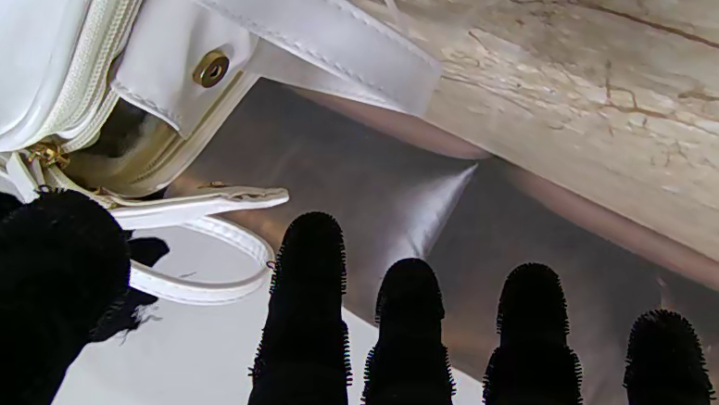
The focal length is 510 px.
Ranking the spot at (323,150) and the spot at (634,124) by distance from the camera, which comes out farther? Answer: The spot at (323,150)
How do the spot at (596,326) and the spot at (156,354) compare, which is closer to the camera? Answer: The spot at (596,326)
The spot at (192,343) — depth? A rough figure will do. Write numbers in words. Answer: Five hundred seventy millimetres
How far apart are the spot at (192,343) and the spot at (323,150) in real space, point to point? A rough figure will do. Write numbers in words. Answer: Two hundred fifty millimetres
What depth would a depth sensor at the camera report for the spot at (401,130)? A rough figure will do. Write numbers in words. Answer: Five hundred sixty-four millimetres
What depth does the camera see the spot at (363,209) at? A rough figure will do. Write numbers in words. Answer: Five hundred fifty-six millimetres
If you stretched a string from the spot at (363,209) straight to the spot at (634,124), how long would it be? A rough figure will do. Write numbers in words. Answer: Three hundred forty-seven millimetres
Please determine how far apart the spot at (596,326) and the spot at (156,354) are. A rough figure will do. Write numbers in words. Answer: Four hundred fifty-nine millimetres
